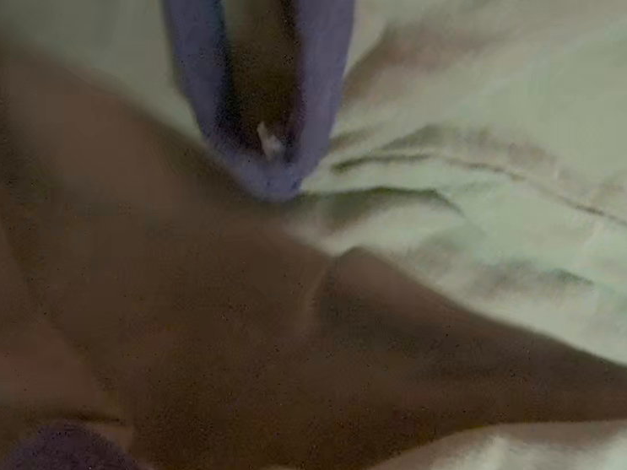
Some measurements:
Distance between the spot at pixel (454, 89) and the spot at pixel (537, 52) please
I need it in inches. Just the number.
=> 0.9
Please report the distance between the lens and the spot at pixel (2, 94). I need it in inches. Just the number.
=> 4.1
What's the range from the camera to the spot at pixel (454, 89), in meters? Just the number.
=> 0.136
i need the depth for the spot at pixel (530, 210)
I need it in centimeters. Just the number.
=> 17.3
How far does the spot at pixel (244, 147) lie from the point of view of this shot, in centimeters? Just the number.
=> 12.3
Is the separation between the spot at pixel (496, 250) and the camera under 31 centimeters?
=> Yes
